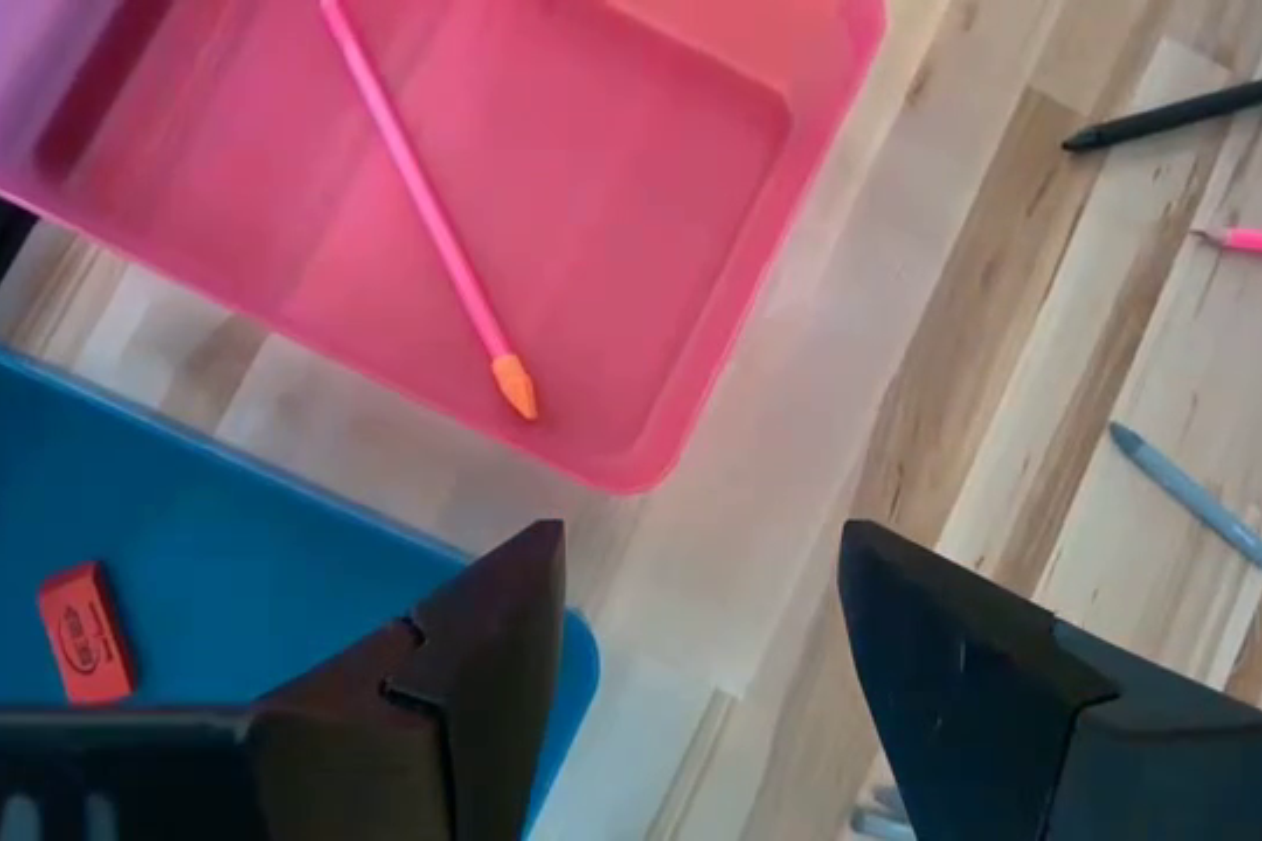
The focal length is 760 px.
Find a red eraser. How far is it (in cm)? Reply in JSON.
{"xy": [85, 631], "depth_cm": 26.4}
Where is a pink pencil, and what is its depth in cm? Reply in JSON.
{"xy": [445, 244], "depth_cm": 28.8}
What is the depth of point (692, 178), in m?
0.30
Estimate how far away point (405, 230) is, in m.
0.29
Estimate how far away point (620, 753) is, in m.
0.28
